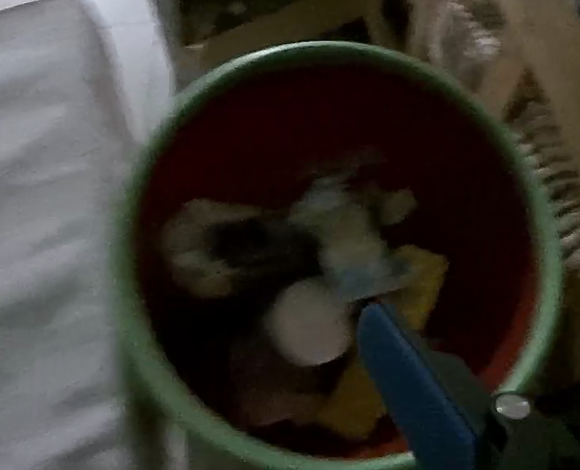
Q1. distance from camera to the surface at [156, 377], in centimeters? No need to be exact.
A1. 21 cm

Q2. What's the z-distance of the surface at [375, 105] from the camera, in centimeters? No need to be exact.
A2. 31 cm

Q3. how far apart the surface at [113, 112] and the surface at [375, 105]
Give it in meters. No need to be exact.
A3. 0.19 m

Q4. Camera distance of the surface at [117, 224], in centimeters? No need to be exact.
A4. 24 cm

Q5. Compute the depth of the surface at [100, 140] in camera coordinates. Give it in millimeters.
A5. 308 mm

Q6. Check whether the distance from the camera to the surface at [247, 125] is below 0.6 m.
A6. Yes

